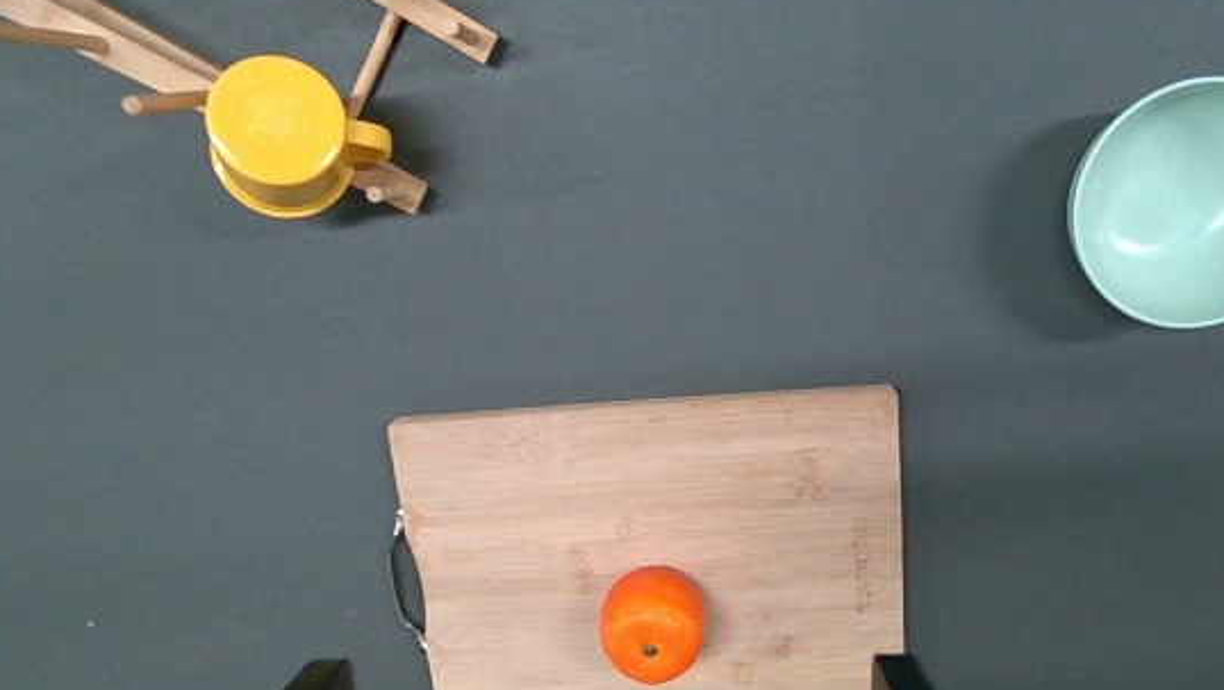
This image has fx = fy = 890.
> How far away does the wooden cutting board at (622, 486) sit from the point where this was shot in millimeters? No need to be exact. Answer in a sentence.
The distance from the camera to the wooden cutting board at (622, 486) comes out to 578 millimetres.
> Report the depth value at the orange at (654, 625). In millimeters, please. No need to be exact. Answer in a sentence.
The orange at (654, 625) appears at a camera distance of 540 millimetres.
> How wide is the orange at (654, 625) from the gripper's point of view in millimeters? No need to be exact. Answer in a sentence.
The breadth of the orange at (654, 625) is about 67 millimetres.
